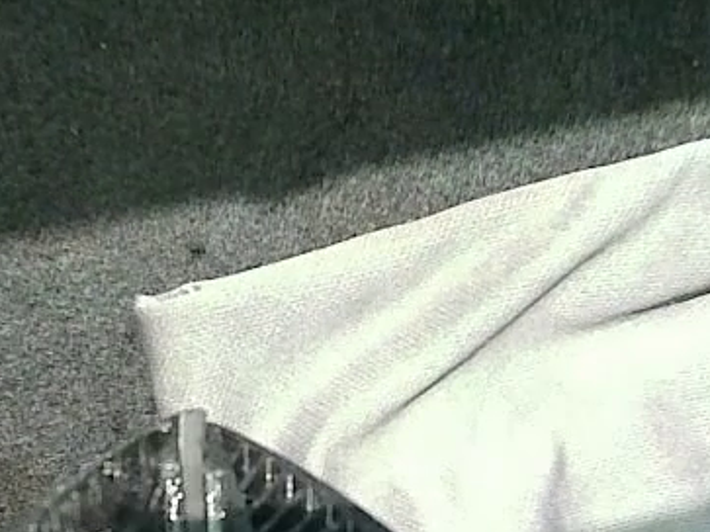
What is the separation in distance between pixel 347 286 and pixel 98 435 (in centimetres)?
7.7

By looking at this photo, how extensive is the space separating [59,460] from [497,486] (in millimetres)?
118

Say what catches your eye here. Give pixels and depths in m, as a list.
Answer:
- beige shirt [536, 411]: 0.251 m

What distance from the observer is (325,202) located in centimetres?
24.6

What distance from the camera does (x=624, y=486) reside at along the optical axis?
0.253m

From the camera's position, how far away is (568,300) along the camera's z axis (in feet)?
0.843

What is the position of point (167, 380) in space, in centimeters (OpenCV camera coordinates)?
(-4.9, 3.0, 22.6)

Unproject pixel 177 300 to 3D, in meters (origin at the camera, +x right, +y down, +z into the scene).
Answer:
(-0.046, 0.009, 0.229)

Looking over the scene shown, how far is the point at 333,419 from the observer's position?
23.6cm

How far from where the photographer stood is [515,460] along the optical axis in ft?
0.811

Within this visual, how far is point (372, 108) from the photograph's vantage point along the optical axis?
252 mm

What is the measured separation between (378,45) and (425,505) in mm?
127

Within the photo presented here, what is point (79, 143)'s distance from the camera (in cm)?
23.2

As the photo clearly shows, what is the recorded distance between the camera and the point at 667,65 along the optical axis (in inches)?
10.72

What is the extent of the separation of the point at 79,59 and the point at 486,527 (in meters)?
0.167
